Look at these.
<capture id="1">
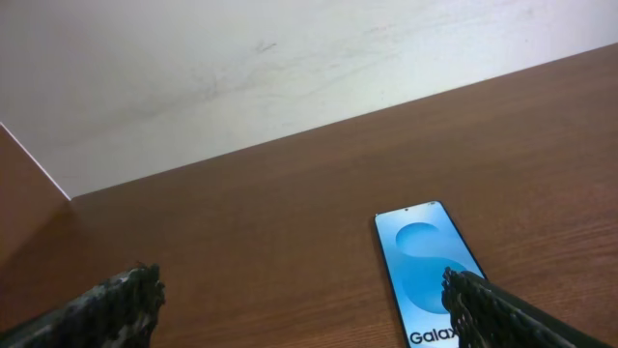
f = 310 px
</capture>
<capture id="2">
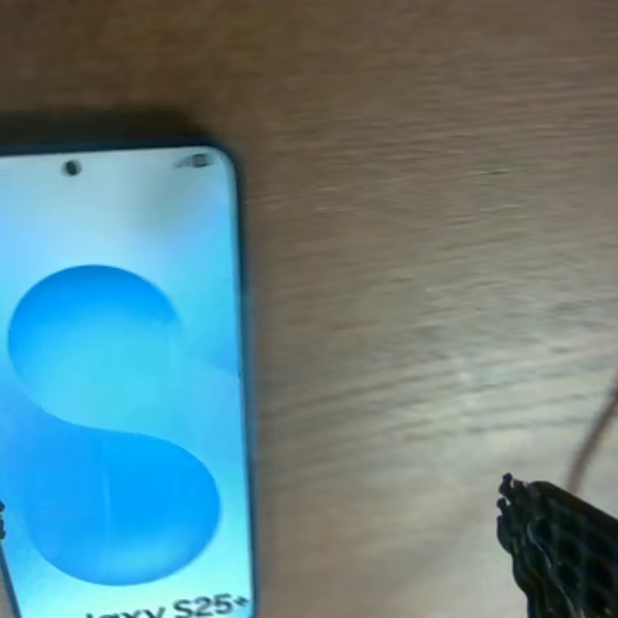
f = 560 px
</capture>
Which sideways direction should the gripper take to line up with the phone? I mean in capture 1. right
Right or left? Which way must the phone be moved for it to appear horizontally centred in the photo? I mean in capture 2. right
